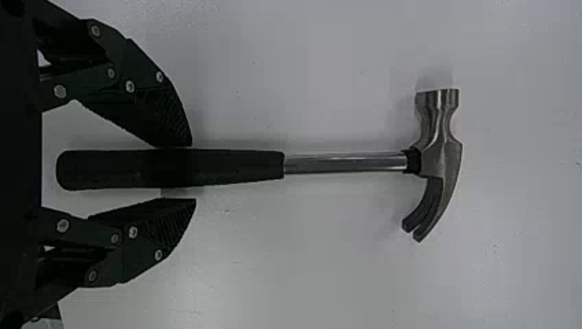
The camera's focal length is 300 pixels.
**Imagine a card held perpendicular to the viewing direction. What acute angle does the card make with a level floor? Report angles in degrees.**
About 13 degrees.

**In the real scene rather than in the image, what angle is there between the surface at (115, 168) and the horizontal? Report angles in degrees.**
About 12 degrees.

